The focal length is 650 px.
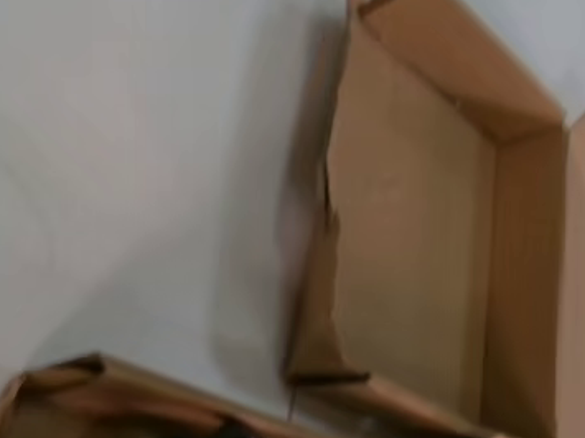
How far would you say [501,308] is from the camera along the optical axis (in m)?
0.447

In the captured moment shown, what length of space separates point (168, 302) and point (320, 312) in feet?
0.233

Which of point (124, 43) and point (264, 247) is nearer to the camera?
point (124, 43)

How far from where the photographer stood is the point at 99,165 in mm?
282

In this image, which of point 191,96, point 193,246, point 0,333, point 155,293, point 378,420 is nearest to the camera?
point 0,333

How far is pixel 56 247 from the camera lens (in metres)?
0.259

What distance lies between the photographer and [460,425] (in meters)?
0.324

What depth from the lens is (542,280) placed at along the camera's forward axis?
0.440 metres

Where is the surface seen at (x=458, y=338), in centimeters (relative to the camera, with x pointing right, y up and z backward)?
(10.7, -7.8, -42.6)

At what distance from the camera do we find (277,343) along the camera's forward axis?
32.6 centimetres

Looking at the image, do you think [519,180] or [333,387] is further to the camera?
[519,180]

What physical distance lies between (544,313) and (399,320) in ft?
0.345

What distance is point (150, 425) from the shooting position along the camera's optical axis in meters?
0.253

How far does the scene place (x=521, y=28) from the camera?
58.7 cm

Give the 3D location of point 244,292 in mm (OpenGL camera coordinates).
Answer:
(-24, -37, -320)

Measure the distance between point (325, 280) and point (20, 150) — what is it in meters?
0.148

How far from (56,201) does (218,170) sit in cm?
8.9

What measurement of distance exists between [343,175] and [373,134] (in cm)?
4.3

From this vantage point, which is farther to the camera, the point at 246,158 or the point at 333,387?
the point at 246,158

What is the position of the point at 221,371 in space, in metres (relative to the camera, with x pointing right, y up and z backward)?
(-0.033, -0.072, -0.299)

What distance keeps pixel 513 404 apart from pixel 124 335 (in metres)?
0.262

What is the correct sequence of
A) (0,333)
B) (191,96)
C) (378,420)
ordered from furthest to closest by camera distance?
(378,420)
(191,96)
(0,333)

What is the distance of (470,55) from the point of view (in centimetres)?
43.5
